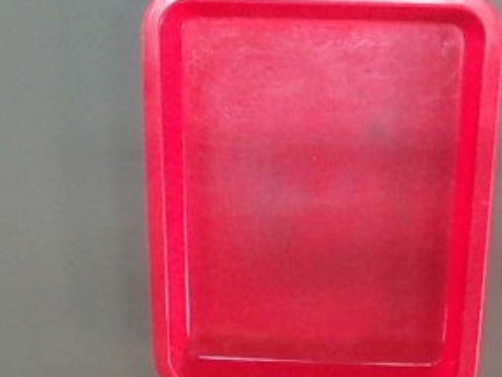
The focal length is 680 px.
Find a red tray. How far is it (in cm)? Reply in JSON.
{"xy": [319, 117], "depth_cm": 53.1}
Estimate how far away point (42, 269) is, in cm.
56.9
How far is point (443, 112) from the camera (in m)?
0.528
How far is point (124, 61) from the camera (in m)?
0.528
